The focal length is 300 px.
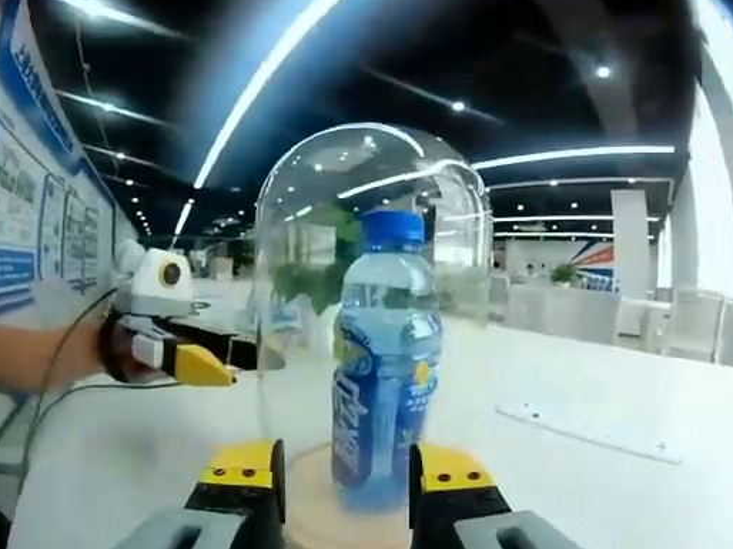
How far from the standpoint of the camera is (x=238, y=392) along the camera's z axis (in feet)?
1.296

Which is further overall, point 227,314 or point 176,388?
point 227,314

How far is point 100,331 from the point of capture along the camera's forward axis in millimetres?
197

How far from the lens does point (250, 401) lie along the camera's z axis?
372 millimetres

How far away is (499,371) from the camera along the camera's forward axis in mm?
519

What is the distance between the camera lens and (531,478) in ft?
0.677

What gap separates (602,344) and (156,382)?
1.071 m

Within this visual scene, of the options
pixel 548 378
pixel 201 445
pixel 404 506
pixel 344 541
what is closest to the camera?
pixel 344 541

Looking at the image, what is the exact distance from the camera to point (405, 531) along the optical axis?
0.478 feet

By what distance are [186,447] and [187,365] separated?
0.525 ft

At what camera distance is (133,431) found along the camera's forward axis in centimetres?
23.6

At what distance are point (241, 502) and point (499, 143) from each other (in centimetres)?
415.2

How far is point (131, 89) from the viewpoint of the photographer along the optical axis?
1.955m

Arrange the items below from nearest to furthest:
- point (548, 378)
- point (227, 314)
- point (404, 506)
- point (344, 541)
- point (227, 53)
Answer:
point (344, 541)
point (404, 506)
point (548, 378)
point (227, 314)
point (227, 53)

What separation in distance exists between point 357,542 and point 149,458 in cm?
22.4

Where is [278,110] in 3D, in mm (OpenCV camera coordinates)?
(-978, -1927, 3020)

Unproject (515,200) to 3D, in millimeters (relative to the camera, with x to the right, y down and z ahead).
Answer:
(2585, -1315, 4665)

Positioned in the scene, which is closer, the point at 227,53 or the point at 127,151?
the point at 227,53

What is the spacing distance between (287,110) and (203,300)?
2.592m

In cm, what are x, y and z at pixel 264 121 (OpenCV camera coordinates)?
(-121.4, -190.5, 321.4)

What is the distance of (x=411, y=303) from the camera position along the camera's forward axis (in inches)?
6.57

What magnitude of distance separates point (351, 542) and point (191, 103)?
3666 mm

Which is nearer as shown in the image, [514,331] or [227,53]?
[514,331]
